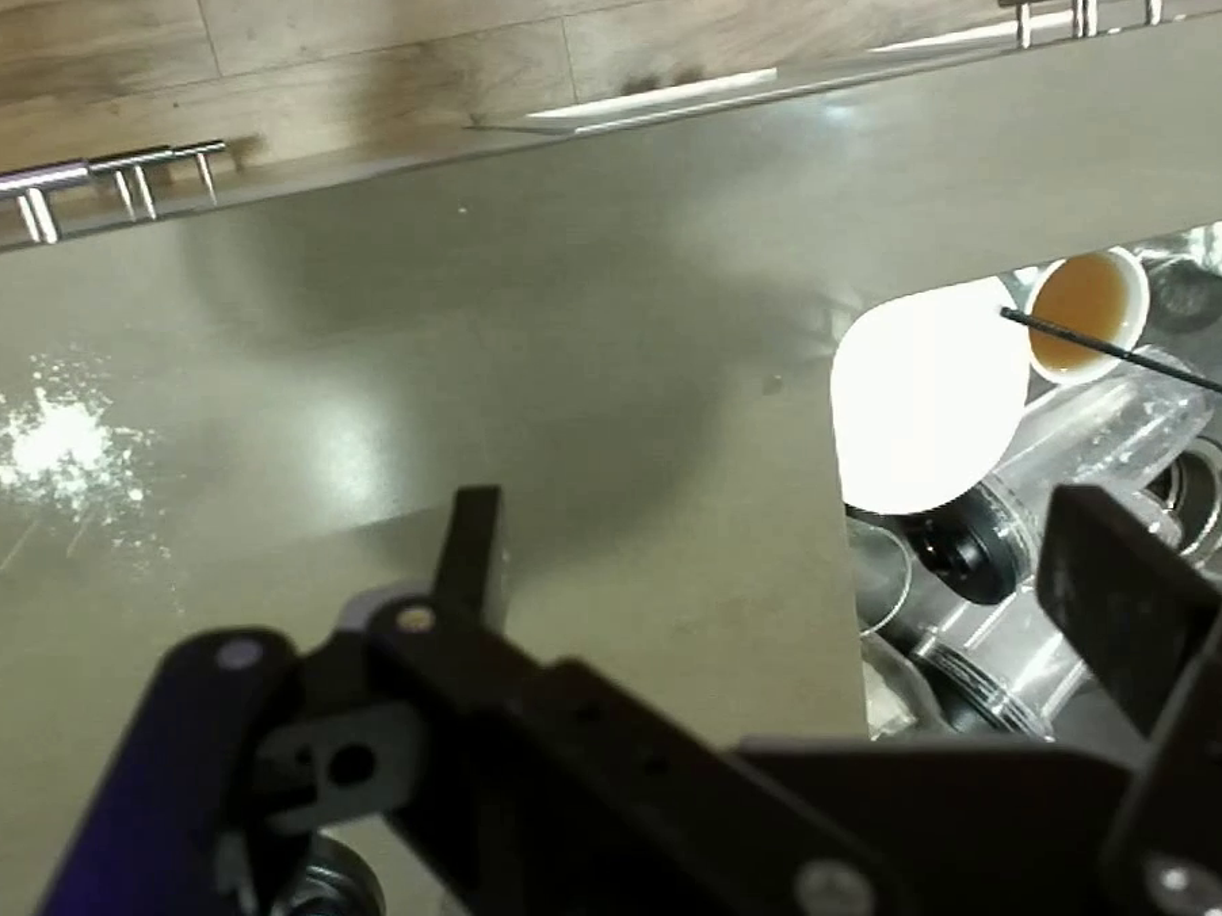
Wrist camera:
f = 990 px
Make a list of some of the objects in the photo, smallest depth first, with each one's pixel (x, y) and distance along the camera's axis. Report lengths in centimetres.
1. white plate: [928, 389], 54.7 cm
2. white cup: [1027, 285], 55.8 cm
3. clear drinking glass: [883, 564], 66.5 cm

